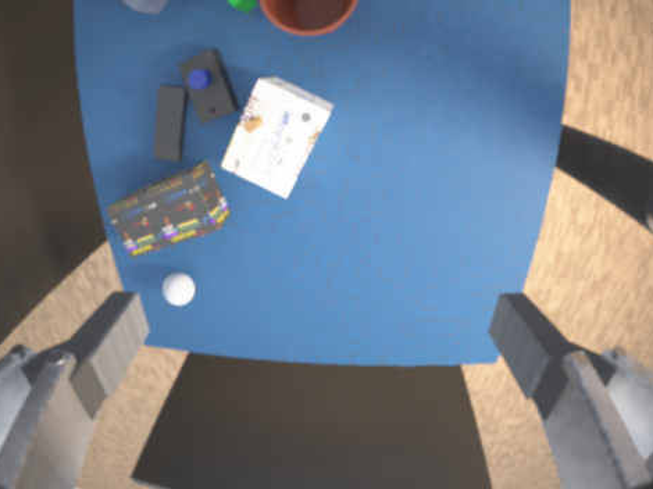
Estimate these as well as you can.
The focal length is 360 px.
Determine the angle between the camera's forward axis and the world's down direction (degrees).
28
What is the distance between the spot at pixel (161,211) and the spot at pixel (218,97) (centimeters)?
13
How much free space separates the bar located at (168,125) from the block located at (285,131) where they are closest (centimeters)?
7
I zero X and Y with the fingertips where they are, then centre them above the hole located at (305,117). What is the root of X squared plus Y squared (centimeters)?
4
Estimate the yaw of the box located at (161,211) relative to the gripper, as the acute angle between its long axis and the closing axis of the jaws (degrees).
19
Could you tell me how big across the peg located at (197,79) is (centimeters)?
2
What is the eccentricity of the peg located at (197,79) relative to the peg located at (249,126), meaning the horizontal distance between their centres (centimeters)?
8
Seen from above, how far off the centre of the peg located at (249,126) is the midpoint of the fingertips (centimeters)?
7
